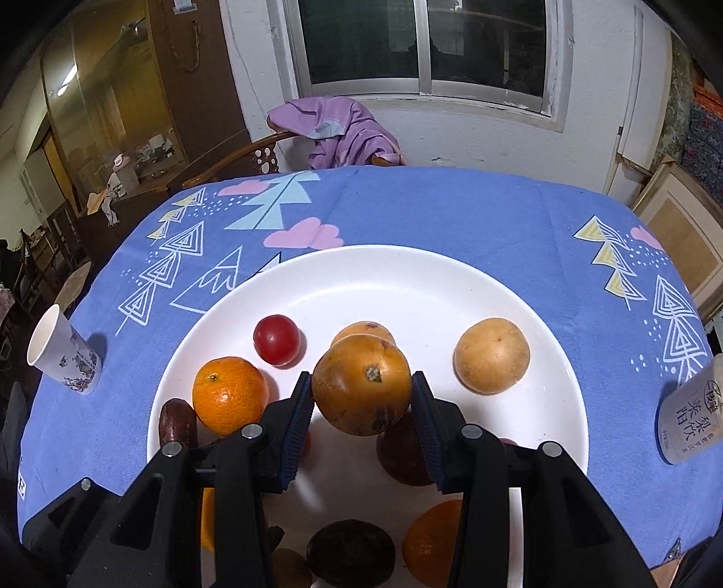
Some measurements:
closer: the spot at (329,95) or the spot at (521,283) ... the spot at (521,283)
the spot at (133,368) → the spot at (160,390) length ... 10.6 cm
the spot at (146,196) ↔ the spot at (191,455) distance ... 108.9 cm
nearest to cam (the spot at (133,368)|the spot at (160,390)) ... the spot at (160,390)
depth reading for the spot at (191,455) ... 6.4 cm
